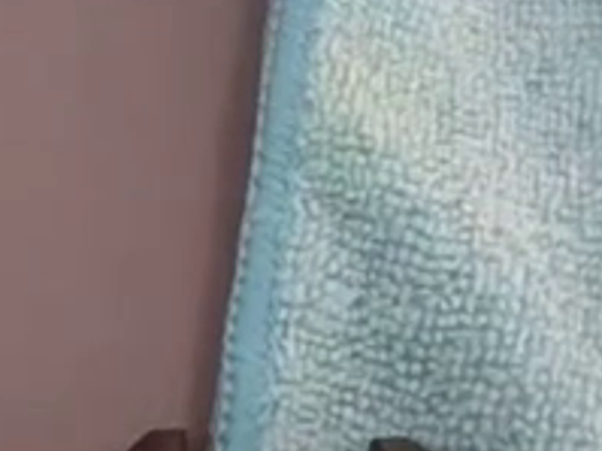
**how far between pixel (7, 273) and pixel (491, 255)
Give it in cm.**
Approximately 5.9cm

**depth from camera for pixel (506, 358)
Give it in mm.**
Approximately 119mm

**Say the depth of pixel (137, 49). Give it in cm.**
Approximately 13.0cm

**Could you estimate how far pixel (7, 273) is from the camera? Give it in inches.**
Approximately 4.5in

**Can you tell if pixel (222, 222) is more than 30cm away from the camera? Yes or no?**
No

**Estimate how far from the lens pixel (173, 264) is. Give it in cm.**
Approximately 12.1cm

